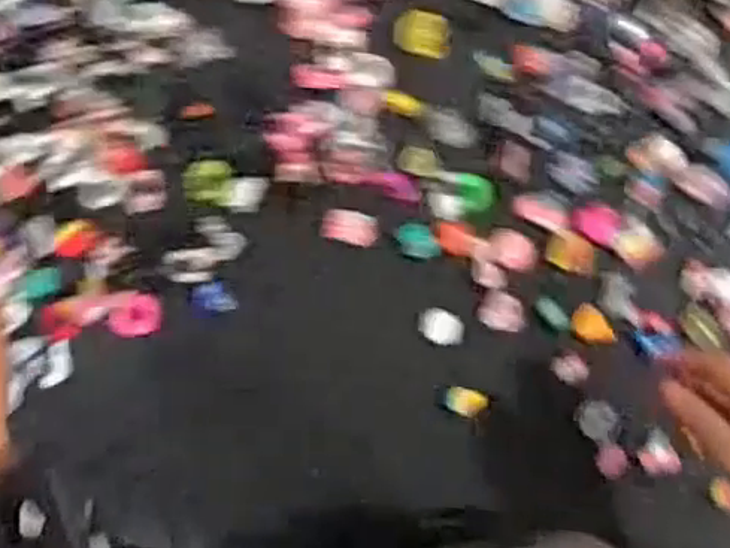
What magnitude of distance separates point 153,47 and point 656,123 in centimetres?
36.1

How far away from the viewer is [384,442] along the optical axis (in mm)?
662

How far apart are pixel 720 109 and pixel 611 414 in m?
0.234

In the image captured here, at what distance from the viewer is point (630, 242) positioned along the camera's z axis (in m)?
0.656

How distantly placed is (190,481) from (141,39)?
0.316 meters

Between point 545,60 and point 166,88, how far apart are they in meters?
0.270

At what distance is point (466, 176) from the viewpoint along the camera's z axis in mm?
655

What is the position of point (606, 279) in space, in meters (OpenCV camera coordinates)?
(0.180, 0.005, 0.661)

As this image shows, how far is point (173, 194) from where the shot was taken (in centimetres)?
66.4

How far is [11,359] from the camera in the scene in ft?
2.178

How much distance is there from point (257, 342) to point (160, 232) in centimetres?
10.4

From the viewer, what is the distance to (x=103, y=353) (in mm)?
670

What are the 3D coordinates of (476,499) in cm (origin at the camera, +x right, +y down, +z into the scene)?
(8.3, 16.6, 65.3)

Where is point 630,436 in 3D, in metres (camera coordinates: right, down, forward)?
(0.199, 0.121, 0.656)

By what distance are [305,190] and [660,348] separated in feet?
0.931

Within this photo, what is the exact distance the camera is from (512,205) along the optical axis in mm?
652

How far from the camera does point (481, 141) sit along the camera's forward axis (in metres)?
0.667

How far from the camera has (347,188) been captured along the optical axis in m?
0.660
